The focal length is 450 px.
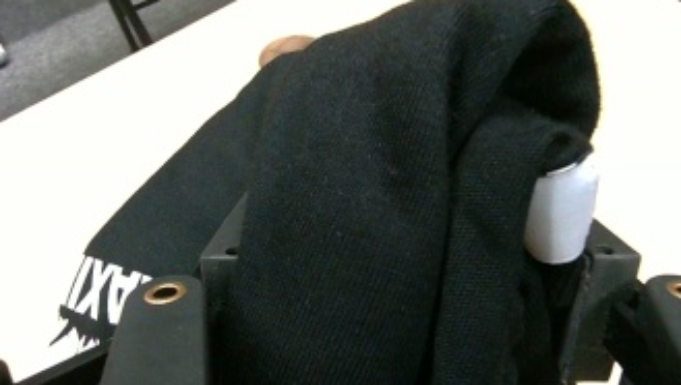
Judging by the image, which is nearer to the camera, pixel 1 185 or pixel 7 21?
pixel 1 185

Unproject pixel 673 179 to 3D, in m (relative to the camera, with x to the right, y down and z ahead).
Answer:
(0.189, -0.008, 0.243)

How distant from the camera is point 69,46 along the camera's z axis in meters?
1.376

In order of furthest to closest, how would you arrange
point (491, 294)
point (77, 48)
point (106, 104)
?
point (77, 48)
point (106, 104)
point (491, 294)

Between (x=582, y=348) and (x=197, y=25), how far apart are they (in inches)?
13.85

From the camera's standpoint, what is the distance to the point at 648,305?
0.213 ft

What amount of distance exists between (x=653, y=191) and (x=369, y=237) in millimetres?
247

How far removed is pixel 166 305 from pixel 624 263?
0.074 meters

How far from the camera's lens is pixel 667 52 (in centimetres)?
30.1

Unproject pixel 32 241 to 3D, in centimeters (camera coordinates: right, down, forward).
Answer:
(-16.9, 2.7, 25.4)

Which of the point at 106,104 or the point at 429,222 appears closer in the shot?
the point at 429,222

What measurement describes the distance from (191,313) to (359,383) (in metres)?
0.026

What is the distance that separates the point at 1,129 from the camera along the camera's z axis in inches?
12.00

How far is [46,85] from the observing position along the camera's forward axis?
4.213ft

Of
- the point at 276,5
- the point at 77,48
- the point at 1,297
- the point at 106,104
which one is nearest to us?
the point at 1,297

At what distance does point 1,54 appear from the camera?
1.343m

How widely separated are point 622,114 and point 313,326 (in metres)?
0.286

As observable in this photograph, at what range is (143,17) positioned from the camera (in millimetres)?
1355

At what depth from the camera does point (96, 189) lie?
0.889 feet

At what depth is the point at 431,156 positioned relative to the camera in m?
0.061

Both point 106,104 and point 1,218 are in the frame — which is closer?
point 1,218

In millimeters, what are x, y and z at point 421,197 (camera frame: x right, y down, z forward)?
(11, 1, 62)
